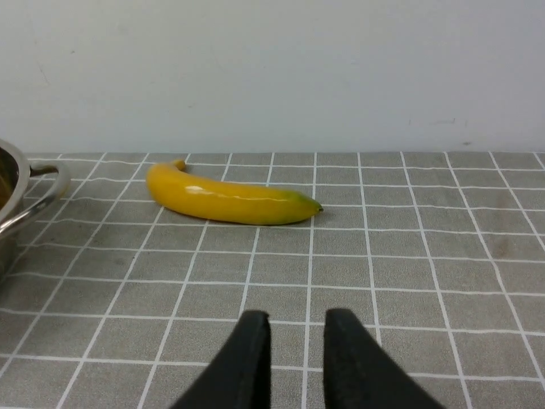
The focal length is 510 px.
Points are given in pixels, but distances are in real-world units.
Question: Work out how far the spot at pixel <523, 248> is from the spot at pixel <135, 337>. Round it.
Answer: 32 centimetres

Question: If you measured from the camera, would the spot at pixel <523, 248> or the spot at pixel <135, 337> be closer?
Answer: the spot at pixel <135, 337>

Question: Is the gap between the camera and the spot at pixel <154, 368> smaller than 19 centimetres? (Y/N)
Answer: N

Question: the spot at pixel <202, 278> vs the spot at pixel <542, 203>, which is further away
Answer: the spot at pixel <542, 203>

Question: Where along the depth axis is the spot at pixel <162, 170>, counting from the camera? Round it.
Answer: 49 centimetres

Question: Find the depth of the spot at pixel <285, 213>. Round it.
Answer: 45 centimetres

Question: distance the spot at pixel <162, 170> and the spot at pixel <154, 368>
Round it.
Answer: 22 centimetres

Question: What is the true 3D distance from the spot at pixel <285, 213> to the spot at pixel <542, 203>? Round it.
Answer: 25 centimetres

